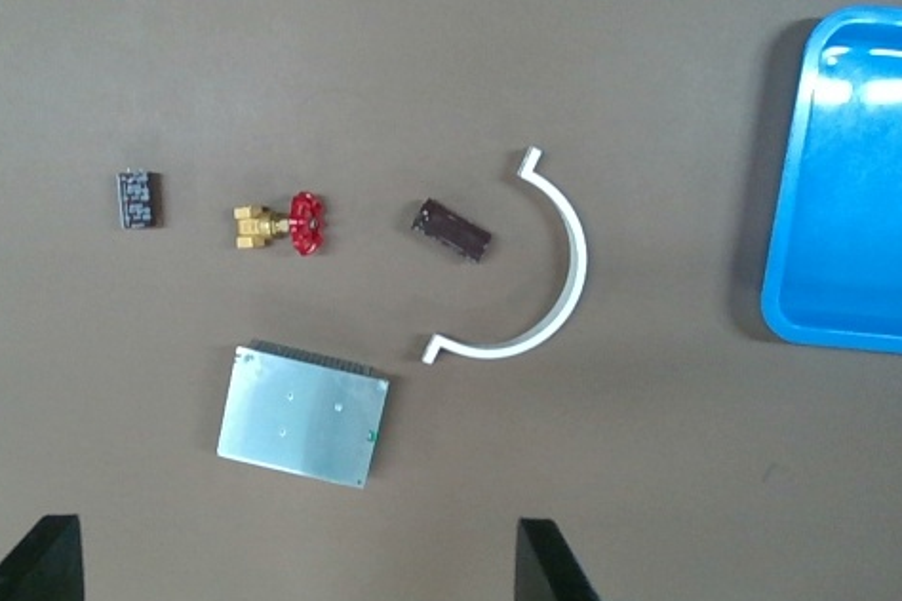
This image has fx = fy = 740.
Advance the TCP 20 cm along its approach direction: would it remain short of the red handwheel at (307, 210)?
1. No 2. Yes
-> 2.
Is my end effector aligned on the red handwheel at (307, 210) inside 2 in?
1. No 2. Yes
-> 1.
